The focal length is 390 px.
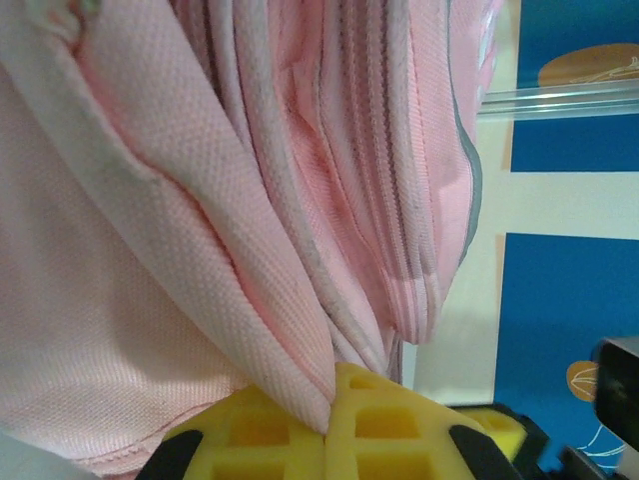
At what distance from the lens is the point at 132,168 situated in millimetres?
62

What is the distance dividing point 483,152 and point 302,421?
29.36 inches

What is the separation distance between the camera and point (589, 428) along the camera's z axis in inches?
23.68

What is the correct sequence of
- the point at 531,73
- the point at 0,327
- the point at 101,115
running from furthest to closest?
1. the point at 531,73
2. the point at 0,327
3. the point at 101,115

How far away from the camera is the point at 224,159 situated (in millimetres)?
65

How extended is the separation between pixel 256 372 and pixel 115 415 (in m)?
0.048

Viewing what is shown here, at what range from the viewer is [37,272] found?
8.4 centimetres

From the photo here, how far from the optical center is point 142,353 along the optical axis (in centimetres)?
9.1

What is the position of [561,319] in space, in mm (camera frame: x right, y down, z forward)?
(396, 131, 637)

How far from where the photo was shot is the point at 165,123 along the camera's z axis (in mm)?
61

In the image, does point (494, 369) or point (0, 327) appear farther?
point (494, 369)

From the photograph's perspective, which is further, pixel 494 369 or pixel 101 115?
pixel 494 369

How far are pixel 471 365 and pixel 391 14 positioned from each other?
2.313 feet

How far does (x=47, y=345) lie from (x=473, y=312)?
2.293 ft

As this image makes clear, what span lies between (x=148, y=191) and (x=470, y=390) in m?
0.730

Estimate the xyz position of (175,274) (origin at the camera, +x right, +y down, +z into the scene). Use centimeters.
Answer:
(-2.4, 0.6, 6.6)

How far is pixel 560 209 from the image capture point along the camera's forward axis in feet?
2.165

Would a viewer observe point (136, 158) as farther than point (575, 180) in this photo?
No

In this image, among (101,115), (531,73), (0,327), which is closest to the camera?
(101,115)

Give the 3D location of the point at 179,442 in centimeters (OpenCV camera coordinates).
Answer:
(-2.4, 3.4, 6.6)

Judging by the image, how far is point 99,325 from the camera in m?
0.088

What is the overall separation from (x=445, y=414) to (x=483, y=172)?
2.365ft

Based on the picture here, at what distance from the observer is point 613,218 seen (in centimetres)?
62.8
